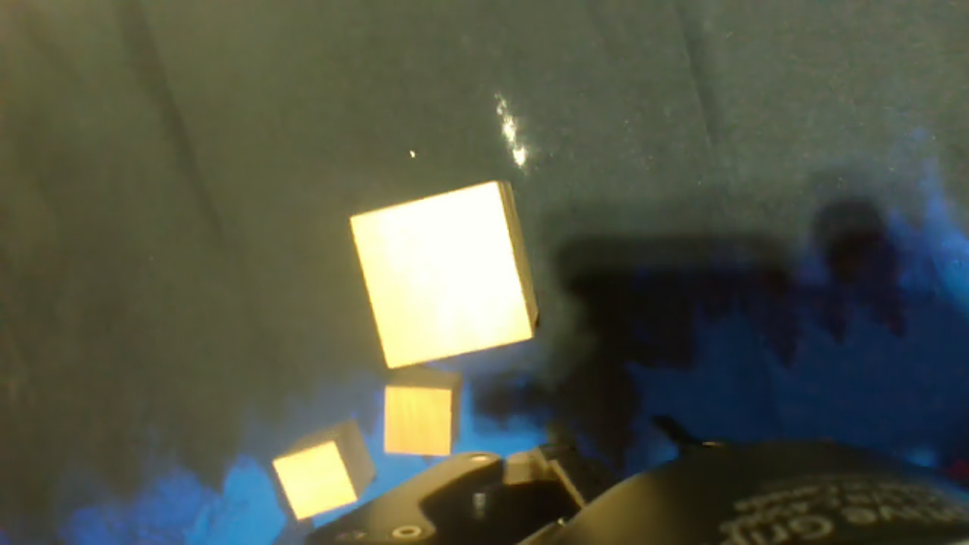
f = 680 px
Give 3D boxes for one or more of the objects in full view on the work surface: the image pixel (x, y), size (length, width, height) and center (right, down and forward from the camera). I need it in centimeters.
wooden block: [329, 468], [3.5, 3.3, 2.9], [-7.1, 8.7, 31.6] cm

